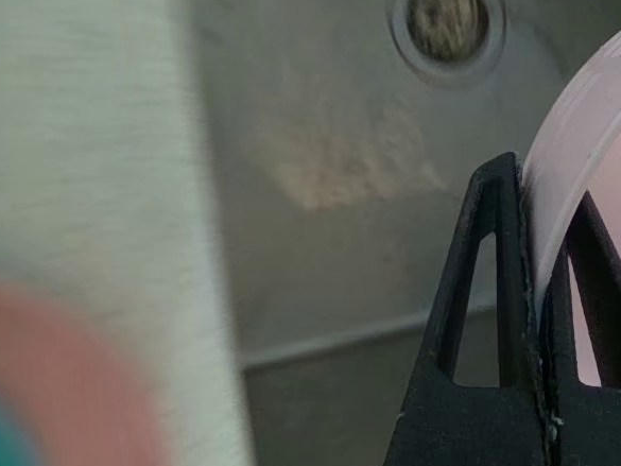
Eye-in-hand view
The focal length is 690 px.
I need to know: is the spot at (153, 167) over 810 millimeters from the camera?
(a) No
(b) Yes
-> a
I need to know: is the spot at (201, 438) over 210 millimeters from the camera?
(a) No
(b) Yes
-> b
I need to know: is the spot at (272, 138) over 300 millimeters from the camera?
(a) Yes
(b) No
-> a
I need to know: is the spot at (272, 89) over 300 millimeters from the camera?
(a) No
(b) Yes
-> b
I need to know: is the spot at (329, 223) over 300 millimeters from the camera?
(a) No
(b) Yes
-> b
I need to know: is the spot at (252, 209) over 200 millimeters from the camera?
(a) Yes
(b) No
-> a
